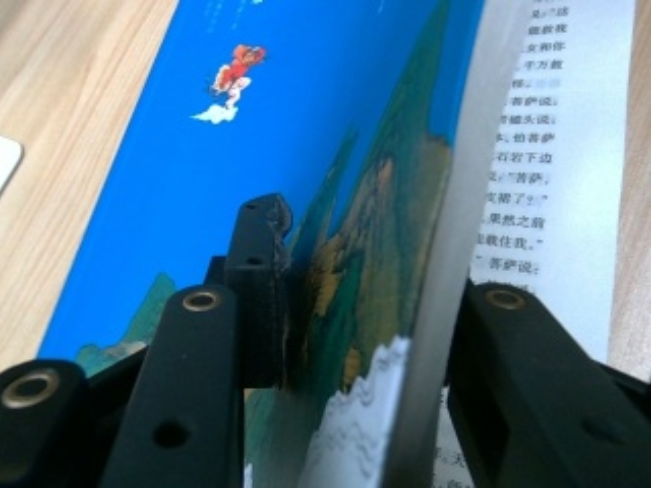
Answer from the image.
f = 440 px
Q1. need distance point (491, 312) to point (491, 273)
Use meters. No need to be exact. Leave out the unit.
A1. 0.07

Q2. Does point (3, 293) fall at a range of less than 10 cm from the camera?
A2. no

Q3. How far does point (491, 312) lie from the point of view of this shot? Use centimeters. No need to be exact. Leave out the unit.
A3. 7

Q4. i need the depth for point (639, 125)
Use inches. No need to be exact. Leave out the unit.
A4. 6

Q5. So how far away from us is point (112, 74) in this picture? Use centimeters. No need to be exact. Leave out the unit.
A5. 23

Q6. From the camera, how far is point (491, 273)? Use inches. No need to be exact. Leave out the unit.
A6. 6

